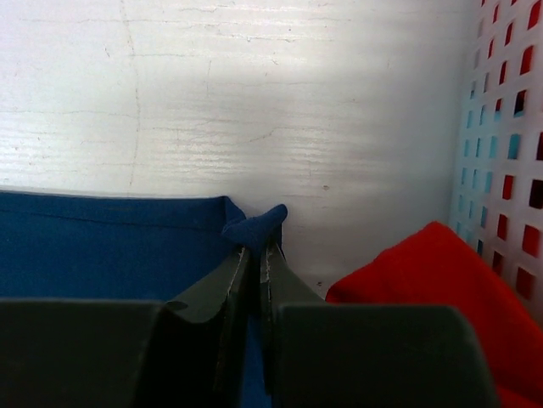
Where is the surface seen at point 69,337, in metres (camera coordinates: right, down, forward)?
(-0.019, 0.012, 0.032)

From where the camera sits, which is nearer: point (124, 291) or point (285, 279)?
point (285, 279)

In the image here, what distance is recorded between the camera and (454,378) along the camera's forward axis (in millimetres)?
30

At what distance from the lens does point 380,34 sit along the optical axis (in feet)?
0.439

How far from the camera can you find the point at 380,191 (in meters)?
0.146

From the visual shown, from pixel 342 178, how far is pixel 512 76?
0.069m

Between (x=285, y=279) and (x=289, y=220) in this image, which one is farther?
(x=289, y=220)

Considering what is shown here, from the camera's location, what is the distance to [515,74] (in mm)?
86

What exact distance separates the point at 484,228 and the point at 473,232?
13 mm

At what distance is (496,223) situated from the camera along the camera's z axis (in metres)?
0.091

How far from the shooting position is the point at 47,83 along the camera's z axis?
13.3 centimetres

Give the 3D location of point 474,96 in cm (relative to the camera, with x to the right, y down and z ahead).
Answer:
(7.3, -4.1, 11.9)

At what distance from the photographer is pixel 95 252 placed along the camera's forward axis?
14.5 cm

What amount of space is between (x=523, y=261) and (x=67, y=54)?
6.61 inches

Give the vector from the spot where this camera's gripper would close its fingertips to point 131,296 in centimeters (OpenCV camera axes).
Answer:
(-5.7, 2.3, 0.0)

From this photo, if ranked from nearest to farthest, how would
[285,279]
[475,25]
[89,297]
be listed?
[285,279] → [475,25] → [89,297]

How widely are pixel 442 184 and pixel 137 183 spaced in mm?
133

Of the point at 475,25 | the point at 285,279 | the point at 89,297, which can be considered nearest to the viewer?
the point at 285,279

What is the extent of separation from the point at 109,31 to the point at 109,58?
0.033ft

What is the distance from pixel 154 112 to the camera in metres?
0.137

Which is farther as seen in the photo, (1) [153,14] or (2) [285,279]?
(1) [153,14]

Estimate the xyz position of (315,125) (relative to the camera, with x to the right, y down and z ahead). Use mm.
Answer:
(18, -35, 140)

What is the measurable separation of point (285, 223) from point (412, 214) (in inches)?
2.25

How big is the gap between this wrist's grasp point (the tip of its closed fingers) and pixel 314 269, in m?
0.028

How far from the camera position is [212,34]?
0.132m

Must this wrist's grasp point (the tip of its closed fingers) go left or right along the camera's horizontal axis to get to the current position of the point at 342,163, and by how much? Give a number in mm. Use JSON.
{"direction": "right", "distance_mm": 37}

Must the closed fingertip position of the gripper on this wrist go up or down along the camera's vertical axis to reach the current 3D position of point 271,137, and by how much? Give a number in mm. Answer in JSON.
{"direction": "up", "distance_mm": 47}
